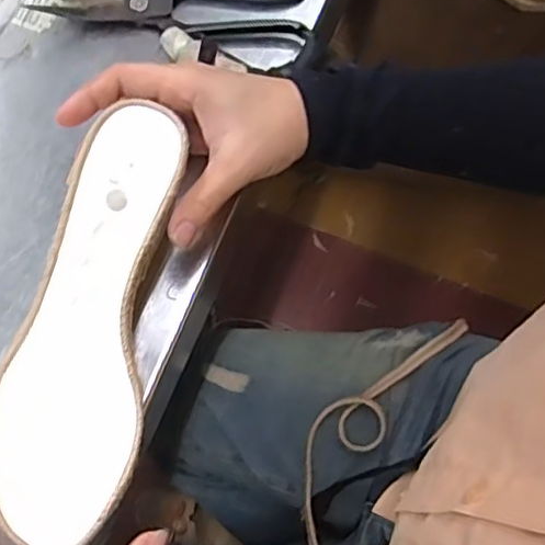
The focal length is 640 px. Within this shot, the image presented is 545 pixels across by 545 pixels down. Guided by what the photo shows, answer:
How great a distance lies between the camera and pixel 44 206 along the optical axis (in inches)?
15.77

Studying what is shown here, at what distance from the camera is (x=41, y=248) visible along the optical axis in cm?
39.0

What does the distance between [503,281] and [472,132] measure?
0.957m

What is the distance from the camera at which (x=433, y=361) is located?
0.538 meters

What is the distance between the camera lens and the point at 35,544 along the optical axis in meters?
0.309

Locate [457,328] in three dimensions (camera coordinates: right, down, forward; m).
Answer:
(0.159, 0.051, 0.579)

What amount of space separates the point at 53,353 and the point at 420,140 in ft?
0.790

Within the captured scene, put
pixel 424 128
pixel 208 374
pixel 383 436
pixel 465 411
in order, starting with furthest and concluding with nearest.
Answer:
pixel 208 374 → pixel 383 436 → pixel 424 128 → pixel 465 411

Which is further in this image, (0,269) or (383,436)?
(383,436)

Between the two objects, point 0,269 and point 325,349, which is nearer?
point 0,269

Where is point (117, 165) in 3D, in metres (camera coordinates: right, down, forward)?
(-0.084, -0.057, 0.348)

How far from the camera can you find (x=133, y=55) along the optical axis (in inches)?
17.51

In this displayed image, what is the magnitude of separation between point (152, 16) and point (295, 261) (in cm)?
83.2

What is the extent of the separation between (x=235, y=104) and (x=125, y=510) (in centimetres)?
80.8

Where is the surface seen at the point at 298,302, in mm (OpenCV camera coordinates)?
(47, 60, 1235)

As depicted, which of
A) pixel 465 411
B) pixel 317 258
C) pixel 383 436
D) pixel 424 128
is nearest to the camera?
pixel 465 411

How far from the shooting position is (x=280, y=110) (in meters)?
0.362

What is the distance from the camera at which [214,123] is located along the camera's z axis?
0.355m

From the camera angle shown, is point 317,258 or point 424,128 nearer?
point 424,128

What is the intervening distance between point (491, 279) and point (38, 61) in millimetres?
1031

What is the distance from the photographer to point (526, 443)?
282 millimetres

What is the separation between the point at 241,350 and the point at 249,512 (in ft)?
0.559

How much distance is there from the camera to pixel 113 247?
347 mm
